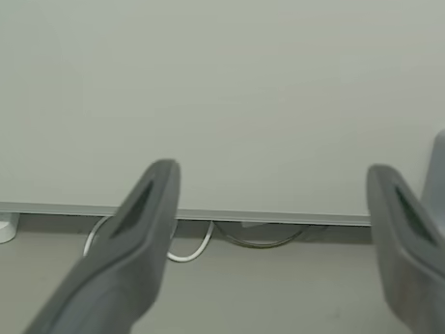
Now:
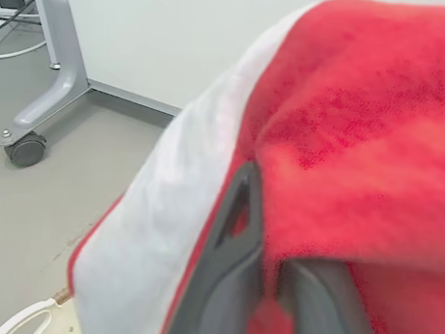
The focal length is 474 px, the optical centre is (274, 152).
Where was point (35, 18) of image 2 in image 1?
out of view
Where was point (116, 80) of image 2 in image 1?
out of view
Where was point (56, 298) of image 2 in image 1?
out of view
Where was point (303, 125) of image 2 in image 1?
moved
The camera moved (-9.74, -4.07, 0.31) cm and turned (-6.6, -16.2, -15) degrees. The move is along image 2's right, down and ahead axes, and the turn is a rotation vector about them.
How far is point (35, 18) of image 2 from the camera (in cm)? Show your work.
Same point in image 1: out of view, so can't triangulate
Depth ~ 118.7 cm
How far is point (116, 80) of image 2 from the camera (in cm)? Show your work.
Same point in image 1: out of view, so can't triangulate
Depth ~ 84.7 cm
